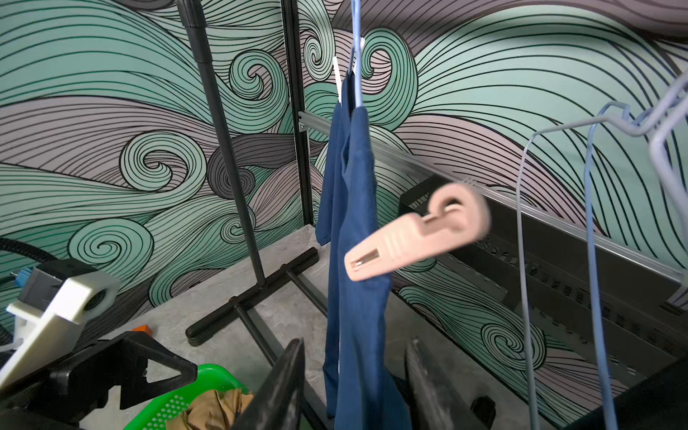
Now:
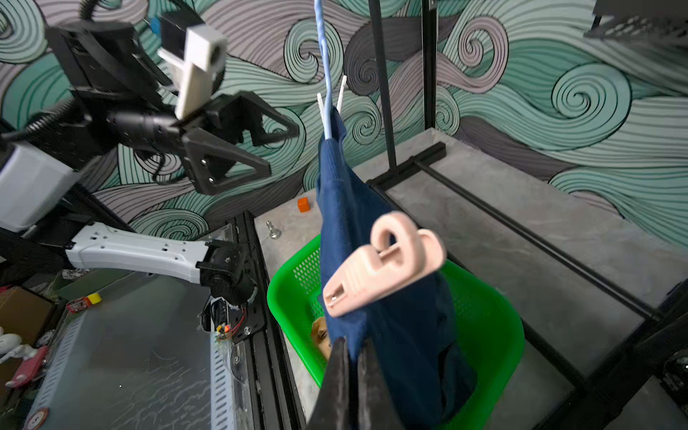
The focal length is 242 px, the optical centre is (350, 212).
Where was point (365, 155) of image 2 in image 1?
[236, 254]
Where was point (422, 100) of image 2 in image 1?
[299, 198]
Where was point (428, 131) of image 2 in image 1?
[305, 228]
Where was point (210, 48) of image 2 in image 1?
moved
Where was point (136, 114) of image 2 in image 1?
out of view
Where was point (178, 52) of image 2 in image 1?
moved
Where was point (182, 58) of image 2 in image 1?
moved
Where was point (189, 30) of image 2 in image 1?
moved
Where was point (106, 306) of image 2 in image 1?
out of view
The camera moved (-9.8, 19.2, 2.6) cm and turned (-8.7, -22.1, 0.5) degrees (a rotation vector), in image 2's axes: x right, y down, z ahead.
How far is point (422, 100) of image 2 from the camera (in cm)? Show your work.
In image 1: (299, 198)
Lens distortion: small, but non-square pixels can throw off triangulation
Depth ≈ 85.9 cm
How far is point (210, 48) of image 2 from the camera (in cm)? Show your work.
In image 1: it moved, so can't triangulate
Depth ≈ 21.8 cm
